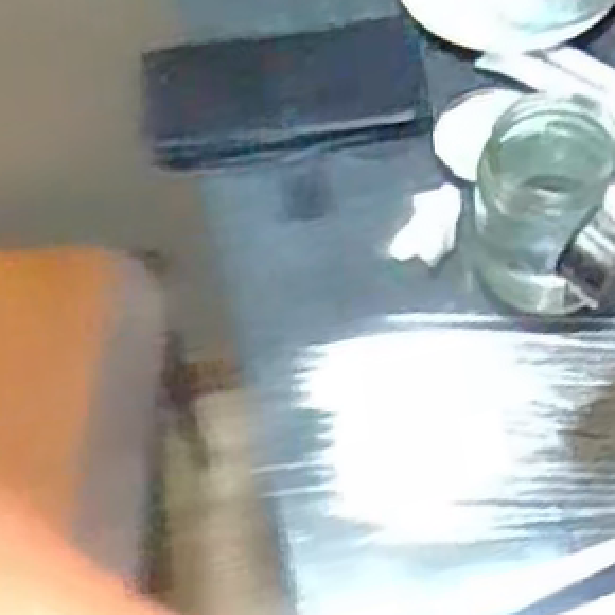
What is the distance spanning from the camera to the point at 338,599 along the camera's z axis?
2.222ft

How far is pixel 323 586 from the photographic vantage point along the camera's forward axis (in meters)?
0.680

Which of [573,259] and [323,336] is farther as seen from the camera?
[323,336]

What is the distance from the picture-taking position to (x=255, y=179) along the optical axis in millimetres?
790

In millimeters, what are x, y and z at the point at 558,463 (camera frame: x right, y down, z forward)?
(128, 79, 688)

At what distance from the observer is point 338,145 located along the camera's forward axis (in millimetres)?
791

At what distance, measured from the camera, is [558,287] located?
71.3 cm

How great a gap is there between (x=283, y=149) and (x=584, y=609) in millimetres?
316

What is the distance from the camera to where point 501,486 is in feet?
2.258

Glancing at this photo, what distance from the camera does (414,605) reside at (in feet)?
2.200

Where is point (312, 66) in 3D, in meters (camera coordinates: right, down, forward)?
(0.003, -0.145, 0.822)

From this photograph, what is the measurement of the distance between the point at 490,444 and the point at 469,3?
0.883ft

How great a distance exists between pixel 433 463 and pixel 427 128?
19.9 cm

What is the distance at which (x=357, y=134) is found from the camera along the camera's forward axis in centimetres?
78.8

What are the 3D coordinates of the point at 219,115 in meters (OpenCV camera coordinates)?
(-0.052, -0.114, 0.817)

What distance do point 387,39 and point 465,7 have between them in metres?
0.051

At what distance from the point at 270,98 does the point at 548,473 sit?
283 millimetres

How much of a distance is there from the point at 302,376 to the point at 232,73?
0.668 feet

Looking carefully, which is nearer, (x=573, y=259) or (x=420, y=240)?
(x=573, y=259)

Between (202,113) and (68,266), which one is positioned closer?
(202,113)

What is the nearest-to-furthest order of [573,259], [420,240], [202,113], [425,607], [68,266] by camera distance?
[573,259] → [425,607] → [420,240] → [202,113] → [68,266]

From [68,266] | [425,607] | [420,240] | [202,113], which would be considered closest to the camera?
[425,607]

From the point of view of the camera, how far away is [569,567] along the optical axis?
2.162 feet
